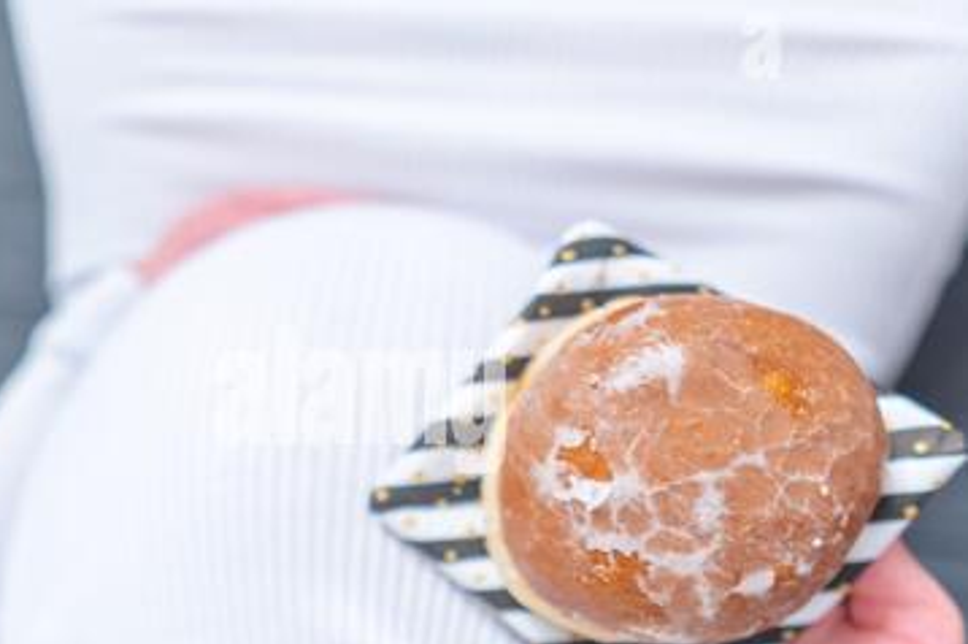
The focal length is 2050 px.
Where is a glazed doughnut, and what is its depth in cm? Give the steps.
Pixel: (682, 472)
Endpoints: (488, 537), (877, 407)
Apparent size = √((877 - 488)² + (537 - 407)²) = 410 px
Real size ≈ 9.3 cm
Distance from the camera = focal length × real size / apparent size = 2050 × 9.3 / 410 = 46.5 cm
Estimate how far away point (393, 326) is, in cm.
56.9
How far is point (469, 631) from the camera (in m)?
0.55
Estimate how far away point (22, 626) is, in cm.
59.2
